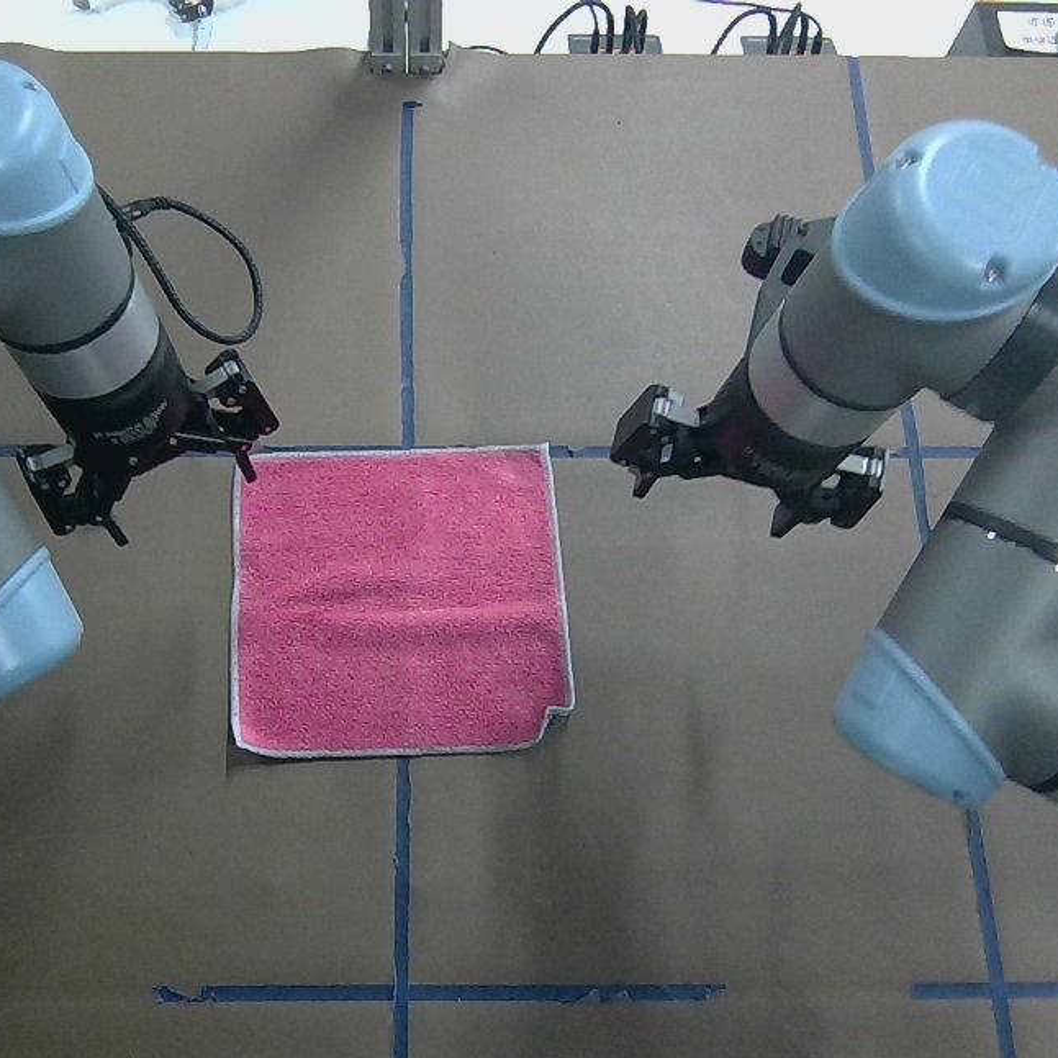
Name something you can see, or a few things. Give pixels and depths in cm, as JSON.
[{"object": "black tray under cup", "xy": [993, 30], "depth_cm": 110.1}, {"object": "aluminium frame post", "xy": [403, 36], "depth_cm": 98.9}]
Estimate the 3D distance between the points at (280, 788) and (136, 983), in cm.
15.7
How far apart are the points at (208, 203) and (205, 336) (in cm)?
13.6
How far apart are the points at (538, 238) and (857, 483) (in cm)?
43.4
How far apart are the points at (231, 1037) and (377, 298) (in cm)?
57.4
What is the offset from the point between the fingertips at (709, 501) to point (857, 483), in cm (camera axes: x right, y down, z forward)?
6.0, -0.3, -9.4
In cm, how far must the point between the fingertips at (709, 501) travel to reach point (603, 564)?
13.9
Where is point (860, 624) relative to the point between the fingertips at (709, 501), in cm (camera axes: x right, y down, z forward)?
13.9, 8.3, 11.1
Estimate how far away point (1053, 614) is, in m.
0.455
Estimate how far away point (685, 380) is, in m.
0.925
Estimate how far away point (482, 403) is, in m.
0.916
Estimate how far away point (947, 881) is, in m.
0.787
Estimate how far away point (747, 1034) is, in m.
0.752
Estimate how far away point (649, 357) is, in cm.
93.2
